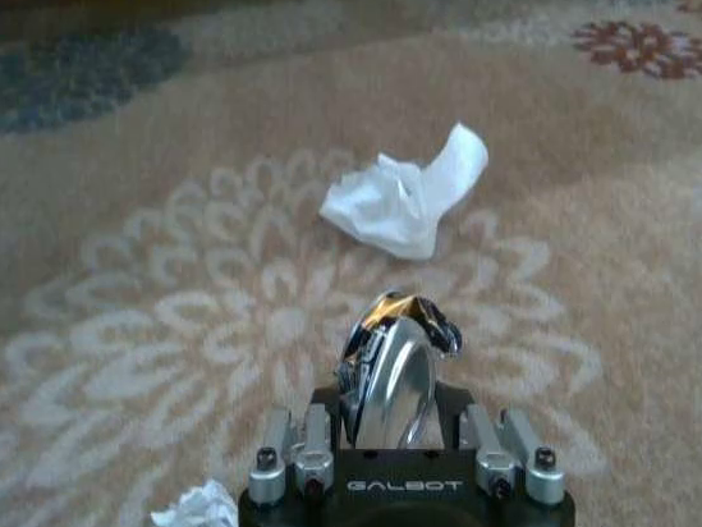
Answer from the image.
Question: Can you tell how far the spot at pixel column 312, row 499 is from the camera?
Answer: approx. 12.1 centimetres

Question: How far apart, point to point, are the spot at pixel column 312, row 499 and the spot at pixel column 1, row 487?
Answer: approx. 24.6 centimetres

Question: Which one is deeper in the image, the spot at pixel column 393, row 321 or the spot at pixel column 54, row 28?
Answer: the spot at pixel column 54, row 28

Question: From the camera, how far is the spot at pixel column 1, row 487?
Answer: approx. 25.7 centimetres

